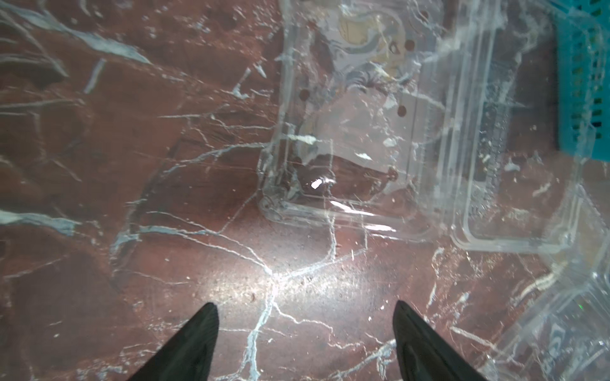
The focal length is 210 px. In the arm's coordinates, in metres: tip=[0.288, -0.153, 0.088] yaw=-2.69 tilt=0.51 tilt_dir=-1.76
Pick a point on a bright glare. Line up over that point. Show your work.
Bright glare: at (274, 283)
Where the gripper would land: (274, 253)
Error right in the image ≈ -0.001 m
Error up in the image ≈ -0.022 m
Image right, in the arm's axes = (cos(yaw), sin(yaw)) = (cos(-2.69), sin(-2.69)) = (-0.900, -0.436)
Image up, in the arm's axes = (-sin(yaw), cos(yaw)) = (0.436, -0.900)
Move = error right × image right + error up × image up = -0.001 × (-0.900, -0.436) + (-0.022) × (0.436, -0.900) = (-0.009, 0.020) m
New position = tip + move = (0.288, -0.153) + (-0.009, 0.020) = (0.279, -0.133) m
Distance to move = √((-0.009)² + 0.020²) = 0.022 m
Lined up before the move (within 0.02 m)? 0.022 ≥ 0.02, so no
